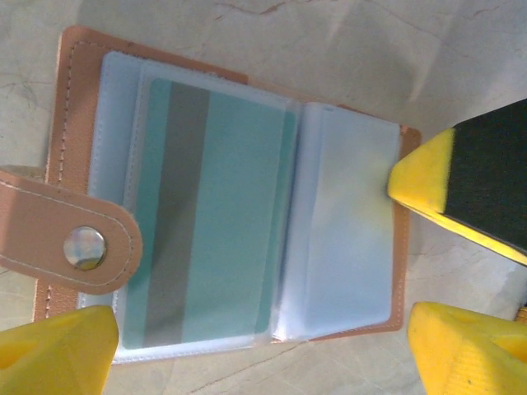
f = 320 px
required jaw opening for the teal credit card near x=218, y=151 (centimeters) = 5.4
